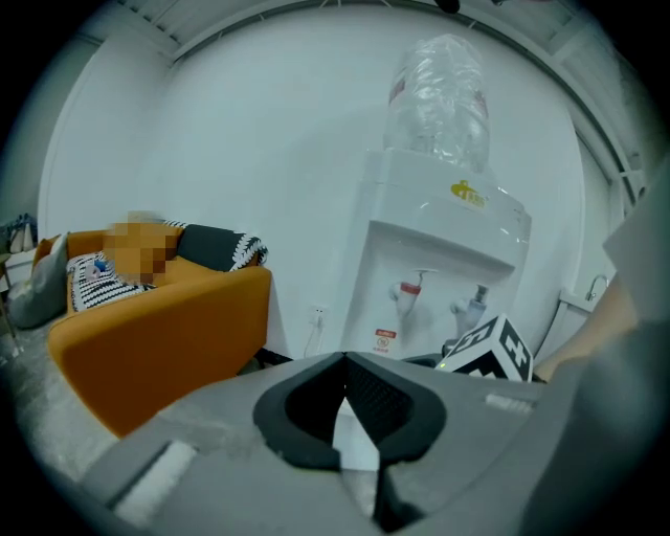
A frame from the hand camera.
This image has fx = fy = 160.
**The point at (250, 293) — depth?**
~48.9cm.

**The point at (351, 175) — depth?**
~50.5cm.

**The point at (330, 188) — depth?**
~52.4cm.

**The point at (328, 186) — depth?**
~52.4cm.

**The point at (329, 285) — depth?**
~56.8cm.

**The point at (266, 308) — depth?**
~59.9cm.

